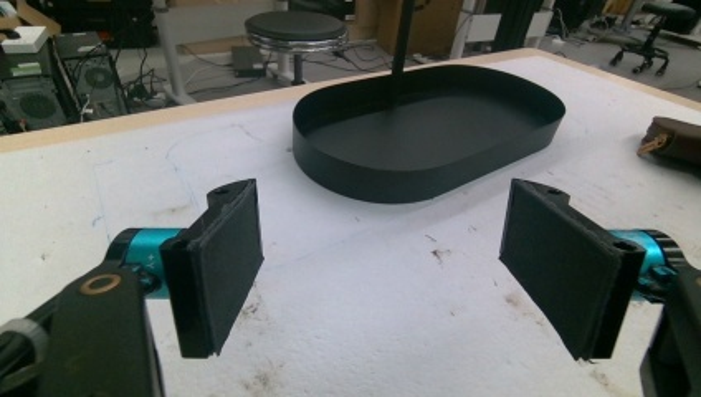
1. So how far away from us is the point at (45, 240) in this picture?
Maybe 21.1 centimetres.
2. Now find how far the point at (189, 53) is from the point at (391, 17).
140.8 centimetres
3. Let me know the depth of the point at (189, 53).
I'd estimate 213.9 centimetres.
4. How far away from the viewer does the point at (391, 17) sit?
I'd say 257.8 centimetres.
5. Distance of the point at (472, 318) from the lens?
The depth is 19.2 centimetres.
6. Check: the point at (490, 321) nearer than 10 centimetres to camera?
no
